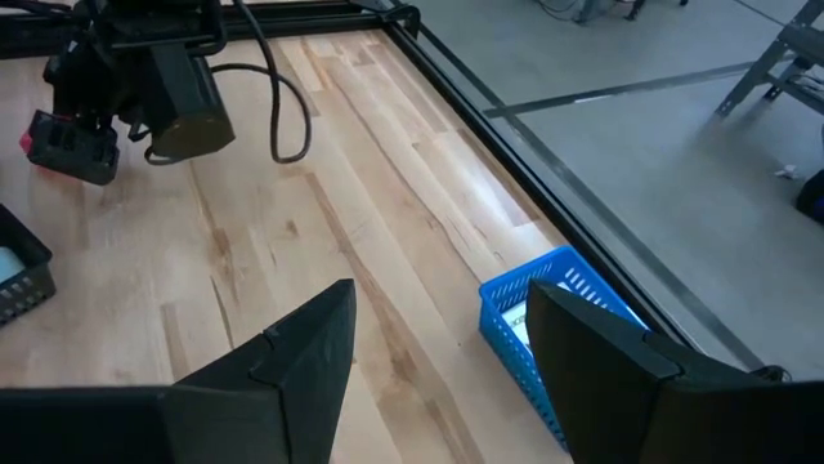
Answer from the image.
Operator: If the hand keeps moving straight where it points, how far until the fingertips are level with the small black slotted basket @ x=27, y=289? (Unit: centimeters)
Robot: About 17.3 centimeters.
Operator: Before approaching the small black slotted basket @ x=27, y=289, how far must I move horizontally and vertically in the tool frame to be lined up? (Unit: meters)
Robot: 0.291 meters to the left; 0.093 meters down.
